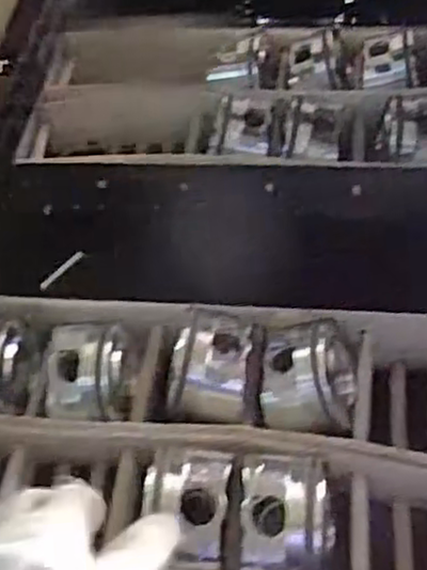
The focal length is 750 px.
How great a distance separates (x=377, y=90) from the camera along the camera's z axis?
0.749 meters

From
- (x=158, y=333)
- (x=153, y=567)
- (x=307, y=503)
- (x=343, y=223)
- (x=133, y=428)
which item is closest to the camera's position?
(x=153, y=567)

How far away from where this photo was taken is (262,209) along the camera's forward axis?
2.354ft

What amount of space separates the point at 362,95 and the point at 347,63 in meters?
0.075

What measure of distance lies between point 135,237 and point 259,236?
0.423 feet

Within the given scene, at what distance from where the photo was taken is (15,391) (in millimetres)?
564

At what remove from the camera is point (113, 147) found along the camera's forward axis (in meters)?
0.830

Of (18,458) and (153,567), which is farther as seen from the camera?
(18,458)

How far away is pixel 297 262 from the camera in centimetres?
71.3

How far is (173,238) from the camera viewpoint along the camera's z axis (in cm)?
75.1

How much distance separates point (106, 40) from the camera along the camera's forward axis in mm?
877

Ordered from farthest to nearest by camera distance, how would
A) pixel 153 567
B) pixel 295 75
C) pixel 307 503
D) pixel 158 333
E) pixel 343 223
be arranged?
pixel 295 75 > pixel 343 223 > pixel 158 333 > pixel 307 503 > pixel 153 567

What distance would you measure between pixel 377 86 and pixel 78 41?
34.6 centimetres

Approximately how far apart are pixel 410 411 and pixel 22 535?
335 millimetres

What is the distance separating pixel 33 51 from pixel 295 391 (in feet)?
1.891

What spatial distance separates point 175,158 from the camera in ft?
2.441

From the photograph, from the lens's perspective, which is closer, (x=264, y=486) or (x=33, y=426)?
(x=264, y=486)

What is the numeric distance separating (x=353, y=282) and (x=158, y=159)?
22.4cm

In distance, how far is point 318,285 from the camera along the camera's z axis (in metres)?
0.707

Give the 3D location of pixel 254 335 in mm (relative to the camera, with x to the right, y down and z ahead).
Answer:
(31, 39, 570)

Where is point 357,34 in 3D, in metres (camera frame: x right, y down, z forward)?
(0.148, -0.258, 0.806)

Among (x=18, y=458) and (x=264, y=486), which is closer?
(x=264, y=486)

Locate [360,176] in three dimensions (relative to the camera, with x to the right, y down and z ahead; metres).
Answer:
(0.132, -0.097, 0.695)
